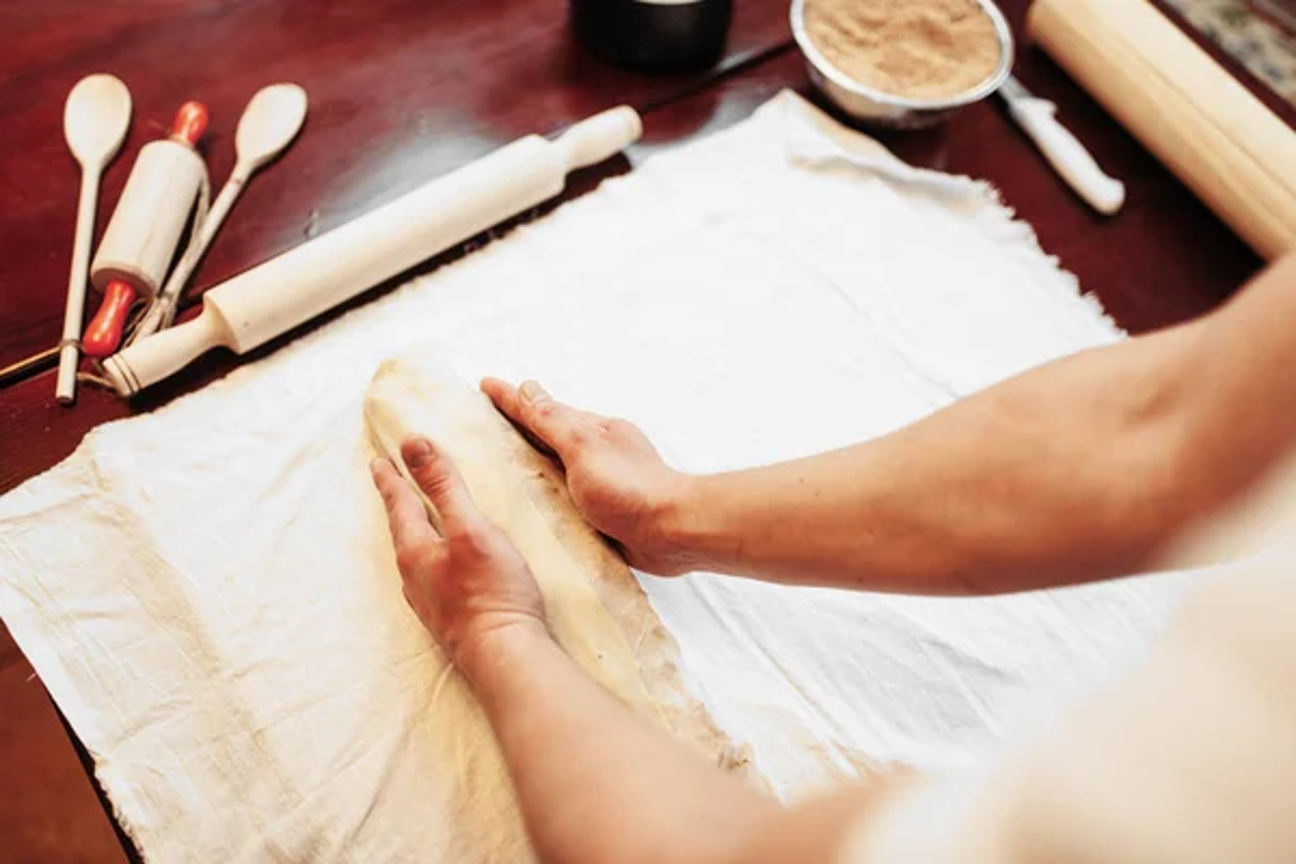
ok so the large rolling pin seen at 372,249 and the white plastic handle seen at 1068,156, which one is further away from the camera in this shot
The white plastic handle.
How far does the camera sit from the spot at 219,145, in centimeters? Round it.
Approx. 104 cm.
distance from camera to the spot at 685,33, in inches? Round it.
Approx. 43 in.
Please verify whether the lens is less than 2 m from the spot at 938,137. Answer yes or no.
Yes.
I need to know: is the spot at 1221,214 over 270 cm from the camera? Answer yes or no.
No.
